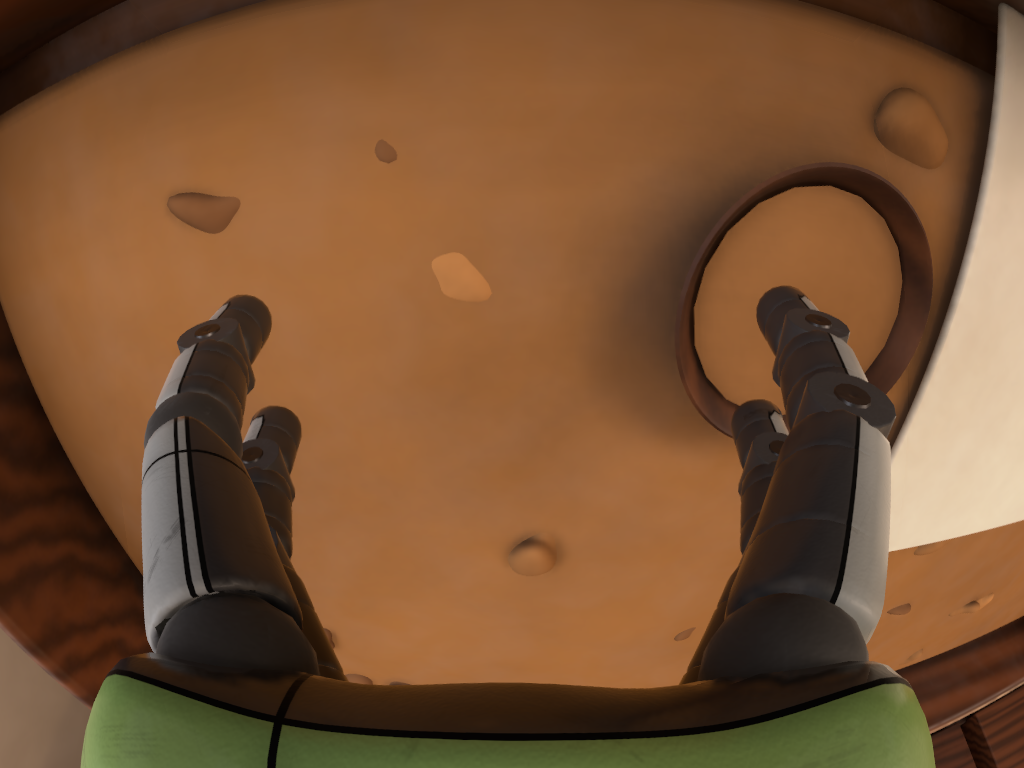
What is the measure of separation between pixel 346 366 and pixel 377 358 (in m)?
0.015

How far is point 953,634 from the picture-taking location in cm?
39.8

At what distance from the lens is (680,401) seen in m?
0.218

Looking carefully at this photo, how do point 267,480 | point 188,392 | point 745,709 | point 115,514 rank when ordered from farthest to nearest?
1. point 115,514
2. point 267,480
3. point 188,392
4. point 745,709

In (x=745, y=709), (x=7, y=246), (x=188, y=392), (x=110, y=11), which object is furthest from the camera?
(x=7, y=246)

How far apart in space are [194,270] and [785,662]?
23.2 centimetres

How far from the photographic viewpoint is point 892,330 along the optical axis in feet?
0.582

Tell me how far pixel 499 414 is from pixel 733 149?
146 millimetres

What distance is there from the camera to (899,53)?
130mm

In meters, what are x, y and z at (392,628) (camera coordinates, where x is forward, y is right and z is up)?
(0.320, -0.084, -0.172)

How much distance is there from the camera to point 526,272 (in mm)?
188

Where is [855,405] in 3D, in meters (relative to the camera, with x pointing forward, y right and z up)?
(0.070, 0.057, -0.004)

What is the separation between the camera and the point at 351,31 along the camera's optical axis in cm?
13.9

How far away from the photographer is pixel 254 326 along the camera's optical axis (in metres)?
0.116

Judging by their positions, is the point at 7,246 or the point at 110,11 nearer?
the point at 110,11

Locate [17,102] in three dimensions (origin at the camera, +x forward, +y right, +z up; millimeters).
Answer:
(156, -285, 162)

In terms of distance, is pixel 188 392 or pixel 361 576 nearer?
pixel 188 392

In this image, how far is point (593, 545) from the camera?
0.880ft

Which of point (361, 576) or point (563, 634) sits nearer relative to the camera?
point (361, 576)

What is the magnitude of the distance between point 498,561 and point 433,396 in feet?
0.378

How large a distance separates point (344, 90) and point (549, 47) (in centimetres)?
7.3

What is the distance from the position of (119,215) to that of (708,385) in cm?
26.7

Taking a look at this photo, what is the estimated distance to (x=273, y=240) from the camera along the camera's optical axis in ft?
0.589
